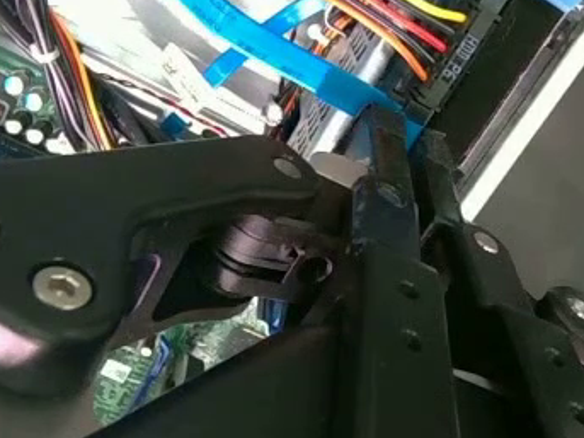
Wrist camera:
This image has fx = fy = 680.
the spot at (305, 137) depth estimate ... 201 mm
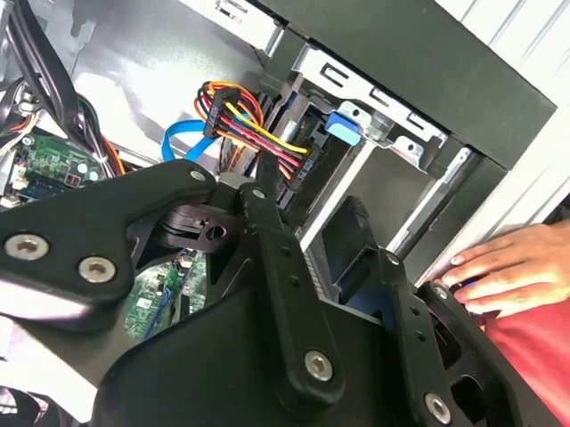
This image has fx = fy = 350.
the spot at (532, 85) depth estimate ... 157 mm
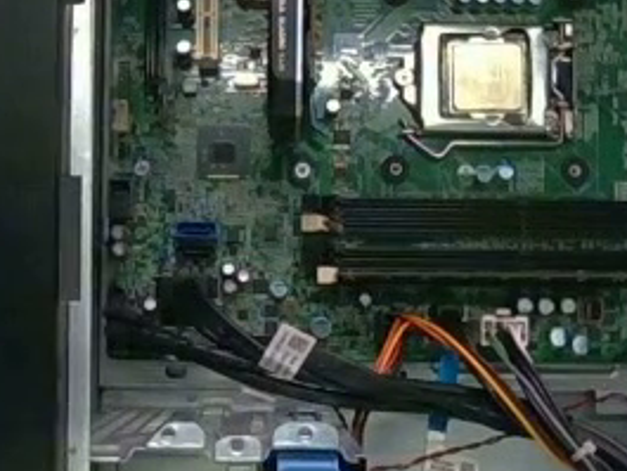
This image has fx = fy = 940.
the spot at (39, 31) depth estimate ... 235 mm
